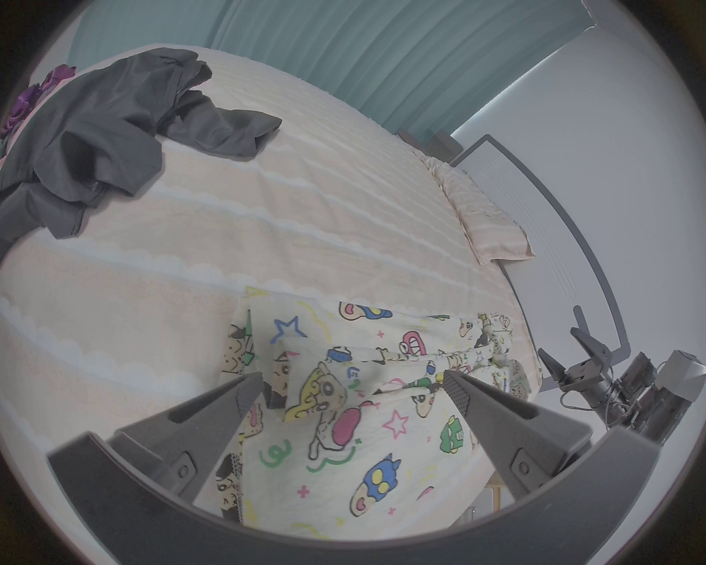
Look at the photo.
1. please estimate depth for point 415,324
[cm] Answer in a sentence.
That's 22.3 cm.
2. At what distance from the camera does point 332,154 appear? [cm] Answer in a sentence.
It's about 32.5 cm away.
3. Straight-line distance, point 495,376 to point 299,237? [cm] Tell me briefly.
Estimated: 38.0 cm.
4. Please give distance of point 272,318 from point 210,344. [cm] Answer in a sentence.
That's roughly 4.7 cm.
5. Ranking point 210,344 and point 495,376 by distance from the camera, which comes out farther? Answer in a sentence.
That would be point 495,376.
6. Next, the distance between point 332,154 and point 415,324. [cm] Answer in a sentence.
It's about 33.6 cm.
